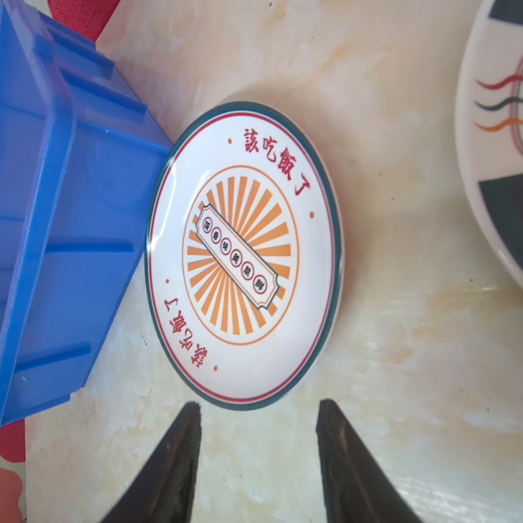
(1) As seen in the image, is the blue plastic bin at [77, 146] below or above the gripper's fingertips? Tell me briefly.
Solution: In the image, the blue plastic bin at [77, 146] is above the gripper's fingertips.
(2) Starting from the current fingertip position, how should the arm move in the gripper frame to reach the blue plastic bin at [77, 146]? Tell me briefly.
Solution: Roughly 109 millimetres left, 60 millimetres up and 127 millimetres forward.
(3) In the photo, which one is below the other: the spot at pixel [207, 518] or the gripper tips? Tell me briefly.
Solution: The spot at pixel [207, 518] appears below the gripper tips in the photo.
